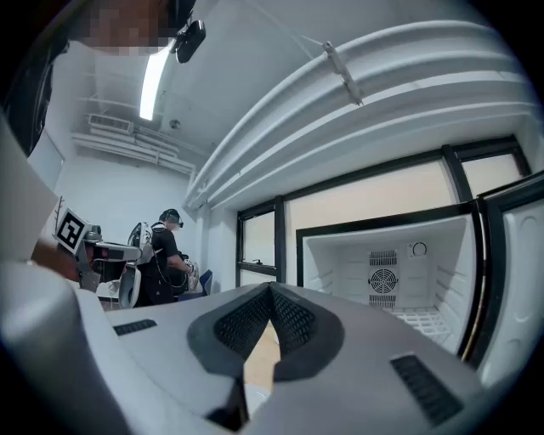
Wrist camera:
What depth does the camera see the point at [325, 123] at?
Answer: Looks like 29.7 inches.
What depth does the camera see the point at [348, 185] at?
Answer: Looks like 39.9 inches.
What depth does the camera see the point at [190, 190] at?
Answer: Looks like 69.9 inches.
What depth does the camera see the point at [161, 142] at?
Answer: Looks like 69.6 inches.
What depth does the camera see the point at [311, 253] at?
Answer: Looks like 13.1 inches.
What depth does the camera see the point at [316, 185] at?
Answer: Looks like 47.5 inches.
